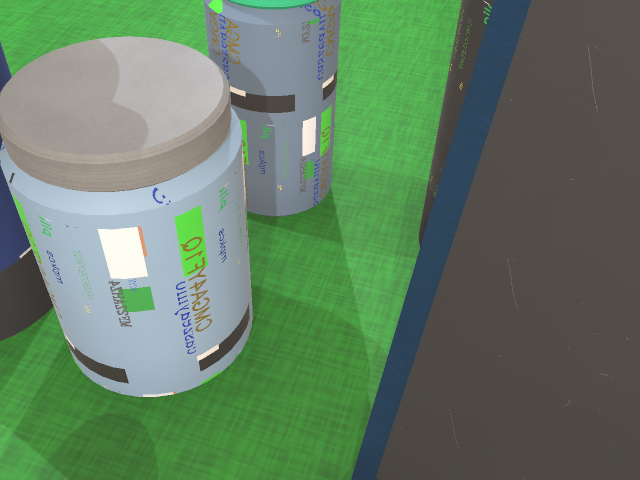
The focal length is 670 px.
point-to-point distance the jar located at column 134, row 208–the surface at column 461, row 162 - 104mm
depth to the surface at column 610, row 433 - 193mm
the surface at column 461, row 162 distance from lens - 186mm
